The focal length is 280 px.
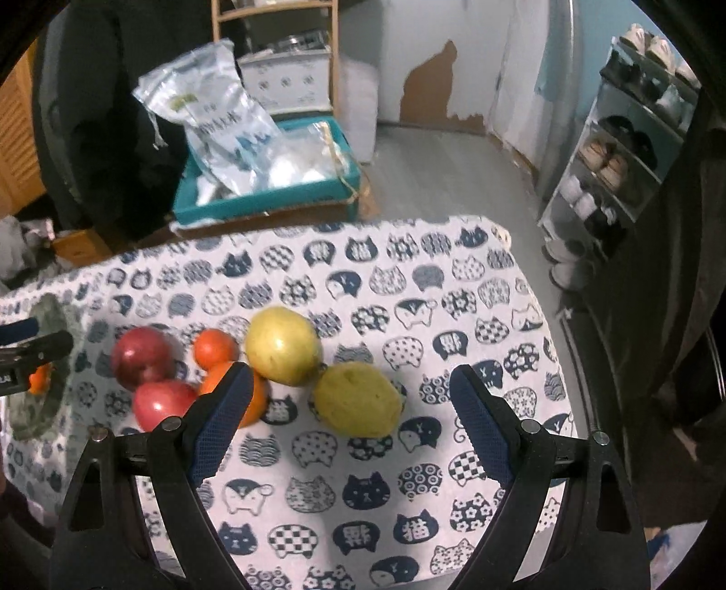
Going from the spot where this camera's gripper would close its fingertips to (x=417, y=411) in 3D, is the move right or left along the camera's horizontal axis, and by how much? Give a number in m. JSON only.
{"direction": "right", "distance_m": 0.062}

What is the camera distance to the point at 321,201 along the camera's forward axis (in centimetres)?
48.6

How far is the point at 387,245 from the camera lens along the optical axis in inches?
13.42

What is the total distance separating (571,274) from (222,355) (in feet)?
3.426

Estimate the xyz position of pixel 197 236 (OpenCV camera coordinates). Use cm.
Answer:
(-29.4, -10.9, 47.2)

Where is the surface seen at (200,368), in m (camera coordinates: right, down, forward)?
(-0.164, 0.082, 0.267)

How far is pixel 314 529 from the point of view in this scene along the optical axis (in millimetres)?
174

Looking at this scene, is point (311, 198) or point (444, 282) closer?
point (444, 282)

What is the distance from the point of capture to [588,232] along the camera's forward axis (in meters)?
0.681

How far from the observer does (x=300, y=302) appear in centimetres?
31.4

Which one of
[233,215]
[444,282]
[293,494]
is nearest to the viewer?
[293,494]

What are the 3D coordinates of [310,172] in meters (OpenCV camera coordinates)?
(-0.076, -0.225, 0.481)

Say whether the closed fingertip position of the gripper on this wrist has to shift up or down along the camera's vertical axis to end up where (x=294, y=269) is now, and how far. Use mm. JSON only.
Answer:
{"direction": "up", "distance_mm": 65}

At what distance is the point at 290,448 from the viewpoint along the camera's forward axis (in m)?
0.228

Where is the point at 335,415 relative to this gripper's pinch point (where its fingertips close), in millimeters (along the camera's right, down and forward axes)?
(-13, 58, 74)

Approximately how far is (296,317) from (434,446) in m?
0.177

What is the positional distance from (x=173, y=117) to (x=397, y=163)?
1.002 metres

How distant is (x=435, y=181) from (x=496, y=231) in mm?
863

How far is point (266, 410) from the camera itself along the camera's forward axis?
0.820 feet

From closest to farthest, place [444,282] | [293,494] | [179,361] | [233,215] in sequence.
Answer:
[293,494], [179,361], [444,282], [233,215]

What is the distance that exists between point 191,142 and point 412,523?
646 mm

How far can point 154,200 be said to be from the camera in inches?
24.41

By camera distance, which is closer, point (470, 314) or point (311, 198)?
point (470, 314)

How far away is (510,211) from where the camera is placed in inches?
39.66

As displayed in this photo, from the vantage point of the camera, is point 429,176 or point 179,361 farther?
point 429,176

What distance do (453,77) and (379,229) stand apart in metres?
1.467

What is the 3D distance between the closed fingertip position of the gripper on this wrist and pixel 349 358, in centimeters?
15.7
